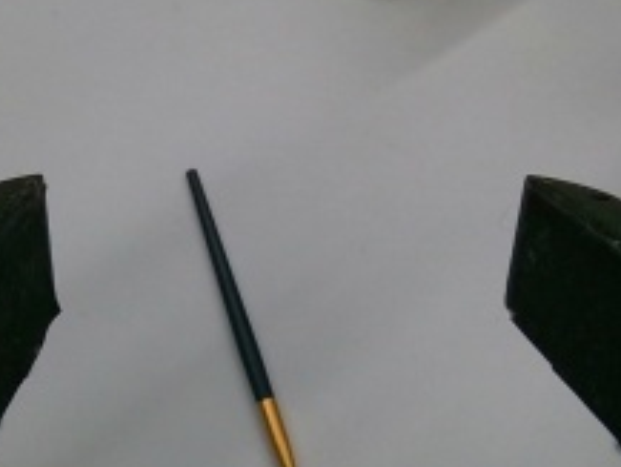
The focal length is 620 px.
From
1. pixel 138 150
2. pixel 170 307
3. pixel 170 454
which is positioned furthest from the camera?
pixel 138 150

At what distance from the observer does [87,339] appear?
0.797ft

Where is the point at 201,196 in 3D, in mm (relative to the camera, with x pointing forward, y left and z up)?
(276, 49, 17)

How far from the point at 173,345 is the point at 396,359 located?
0.298ft

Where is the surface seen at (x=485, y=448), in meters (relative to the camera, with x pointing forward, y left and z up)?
(0.251, -0.066, -0.083)

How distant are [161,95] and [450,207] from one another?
14.8cm

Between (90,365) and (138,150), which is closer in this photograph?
(90,365)

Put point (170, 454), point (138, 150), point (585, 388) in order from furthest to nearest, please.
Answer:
1. point (138, 150)
2. point (170, 454)
3. point (585, 388)

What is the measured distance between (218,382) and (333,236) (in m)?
0.082

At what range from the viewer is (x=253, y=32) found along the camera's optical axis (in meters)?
0.325

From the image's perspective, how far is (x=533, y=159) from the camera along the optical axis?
12.39 inches

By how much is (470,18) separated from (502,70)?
3.8cm

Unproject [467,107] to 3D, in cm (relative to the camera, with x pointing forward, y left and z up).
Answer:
(32.3, -7.9, 6.4)

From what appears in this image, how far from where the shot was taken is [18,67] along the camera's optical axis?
11.56 inches

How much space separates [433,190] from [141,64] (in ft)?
0.514

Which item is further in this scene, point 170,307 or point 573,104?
point 573,104

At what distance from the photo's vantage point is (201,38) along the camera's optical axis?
1.043 ft

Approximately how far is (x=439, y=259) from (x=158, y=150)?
0.137 metres

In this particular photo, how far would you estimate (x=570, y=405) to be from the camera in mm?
264

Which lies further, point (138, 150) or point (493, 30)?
point (493, 30)

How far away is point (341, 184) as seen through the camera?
0.958 ft

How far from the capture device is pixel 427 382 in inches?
10.16

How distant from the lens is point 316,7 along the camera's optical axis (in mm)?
339
